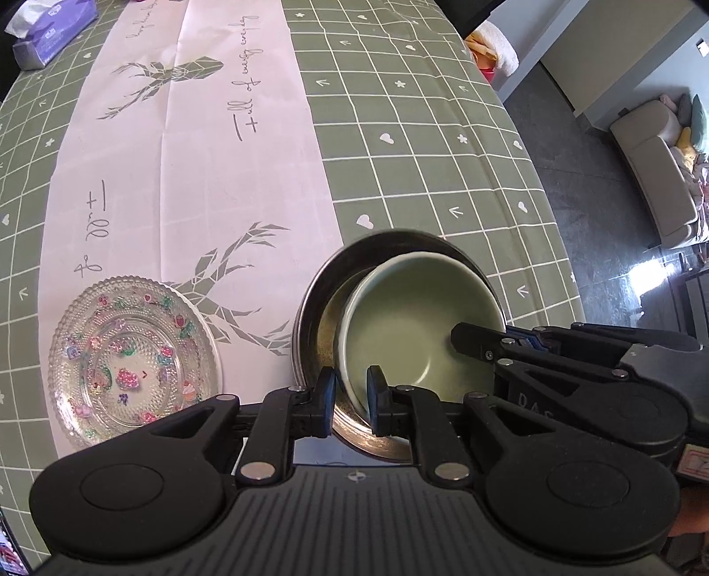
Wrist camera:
1. What's the camera's distance to point (529, 191)?
357 millimetres
2. From the camera, how far is point (531, 249)?
331 millimetres
3. Between the shallow round stainless-steel bowl near (319, 310) and the green checked tablecloth near (422, 155), how far is it?
245 millimetres
4. Between the green checked tablecloth near (422, 155) and point (151, 290), which is further from where the shot was taken?
the green checked tablecloth near (422, 155)
5. Which is farther away in this picture, the pink deer-print runner near (177, 177) or the shallow round stainless-steel bowl near (319, 310)?
the pink deer-print runner
